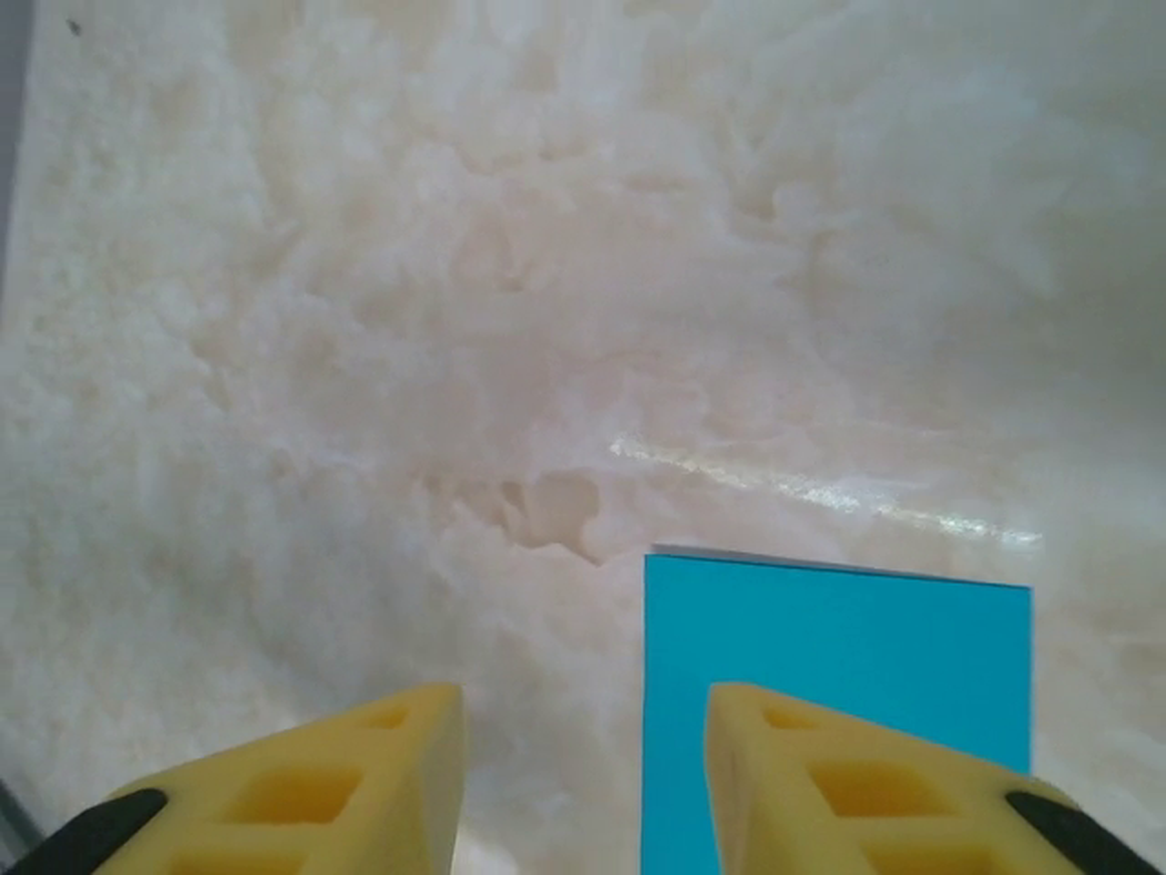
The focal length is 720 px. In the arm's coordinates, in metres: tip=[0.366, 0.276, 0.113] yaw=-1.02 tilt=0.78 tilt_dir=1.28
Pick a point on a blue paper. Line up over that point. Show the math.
Blue paper: at (924, 657)
Where the gripper would land: (813, 618)
Error right in the image ≈ 0.026 m
Error up in the image ≈ -0.008 m
Image right, in the arm's axes = (cos(yaw), sin(yaw)) = (cos(-1.02), sin(-1.02)) = (0.523, -0.852)
Image up, in the arm's axes = (-sin(yaw), cos(yaw)) = (0.852, 0.523)
Move = error right × image right + error up × image up = 0.026 × (0.523, -0.852) + (-0.008) × (0.852, 0.523) = (0.007, -0.026) m
New position = tip + move = (0.366, 0.276) + (0.007, -0.026) = (0.373, 0.250) m
Length of the move = √(0.007² + (-0.026)²) = 0.027 m
Already lined up (within 0.02 m)? 0.027 ≥ 0.02, so no
